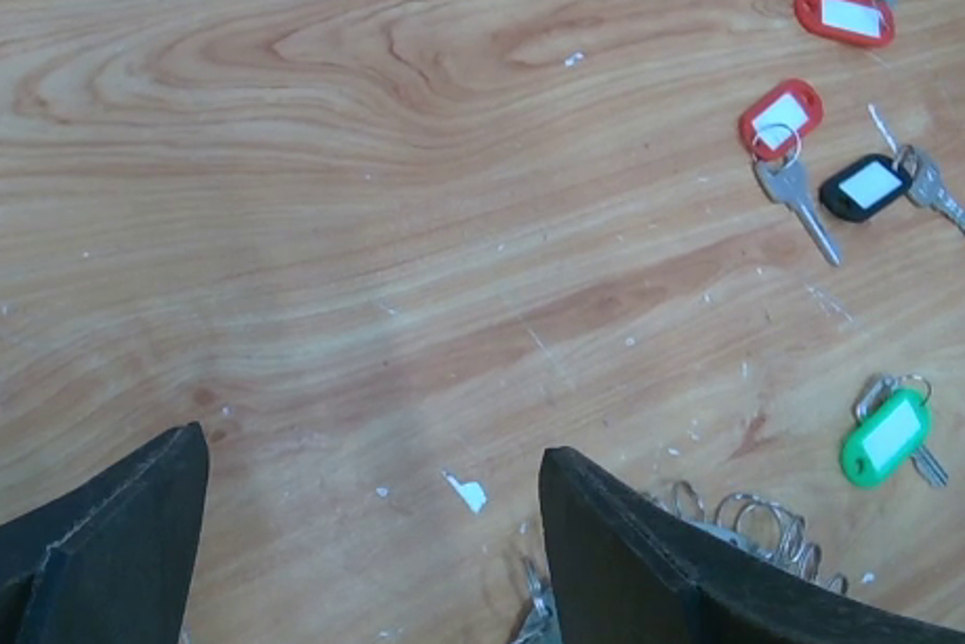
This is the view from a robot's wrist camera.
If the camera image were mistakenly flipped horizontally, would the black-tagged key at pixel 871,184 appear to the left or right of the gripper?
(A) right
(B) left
(B)
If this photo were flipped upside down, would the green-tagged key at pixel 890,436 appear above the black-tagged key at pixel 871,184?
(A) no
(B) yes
(B)
